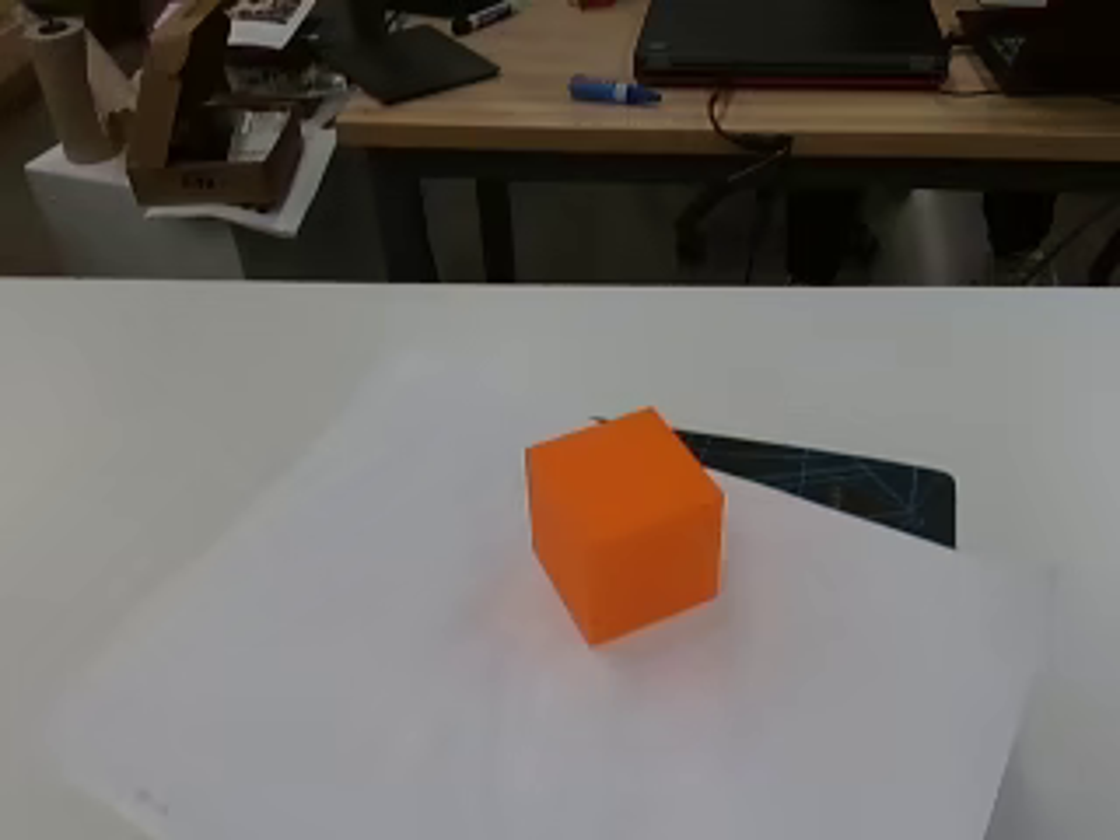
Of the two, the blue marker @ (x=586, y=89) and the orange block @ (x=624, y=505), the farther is the blue marker.
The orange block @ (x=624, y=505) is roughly 6.8 centimetres across.
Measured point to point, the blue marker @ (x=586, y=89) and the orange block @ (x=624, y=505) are 100.2 centimetres apart.
